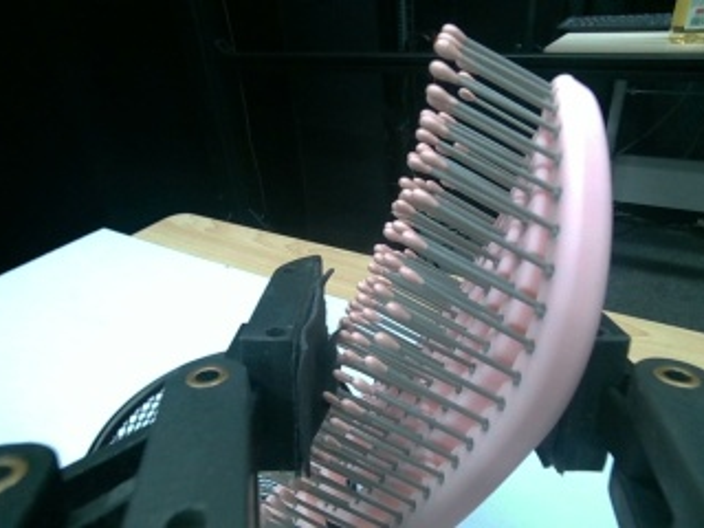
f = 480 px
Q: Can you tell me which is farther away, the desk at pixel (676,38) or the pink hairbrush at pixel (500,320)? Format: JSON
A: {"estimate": "desk"}
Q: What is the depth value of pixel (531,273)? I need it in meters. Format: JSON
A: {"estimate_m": 0.066}
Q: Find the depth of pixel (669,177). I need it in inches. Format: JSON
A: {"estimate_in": 53.8}
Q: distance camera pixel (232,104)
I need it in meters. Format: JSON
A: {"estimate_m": 1.342}
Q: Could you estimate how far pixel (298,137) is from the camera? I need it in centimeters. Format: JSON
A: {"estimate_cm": 143.6}
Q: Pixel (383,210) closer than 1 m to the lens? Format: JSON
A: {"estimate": false}
